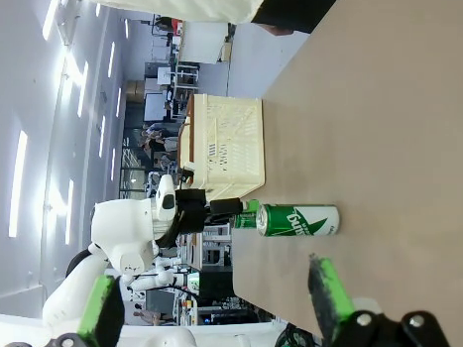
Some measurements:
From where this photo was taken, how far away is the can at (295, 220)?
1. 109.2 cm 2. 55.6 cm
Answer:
2.
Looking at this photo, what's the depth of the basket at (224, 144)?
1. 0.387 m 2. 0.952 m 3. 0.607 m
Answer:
2.
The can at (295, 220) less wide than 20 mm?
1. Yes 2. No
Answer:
2.
